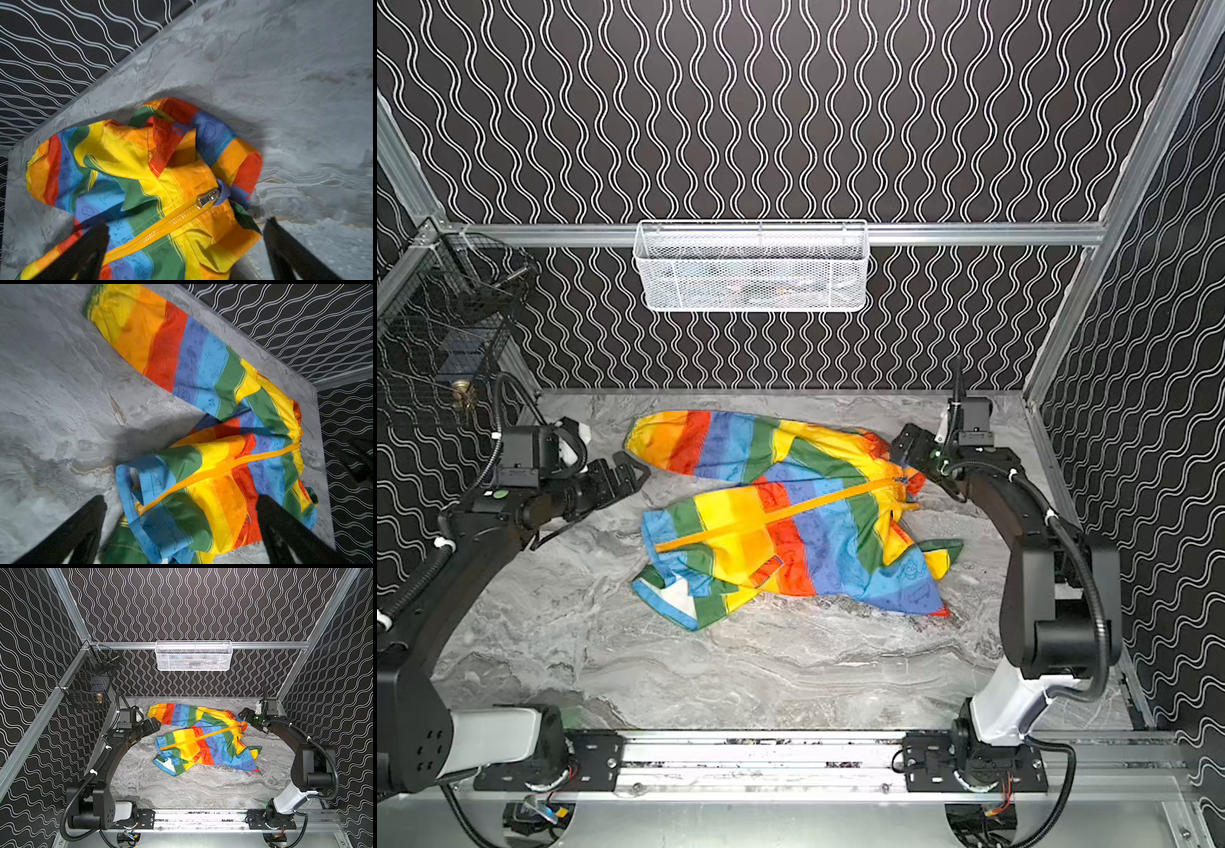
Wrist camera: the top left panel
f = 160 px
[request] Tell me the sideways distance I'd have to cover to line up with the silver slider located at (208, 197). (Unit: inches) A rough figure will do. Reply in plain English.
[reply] Taken left-right from the claw, the silver slider located at (208, 197) is located 1in right.
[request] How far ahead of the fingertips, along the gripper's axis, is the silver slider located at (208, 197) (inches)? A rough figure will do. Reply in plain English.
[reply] Along where the gripper points, the separation between its tips and the silver slider located at (208, 197) is 3in.
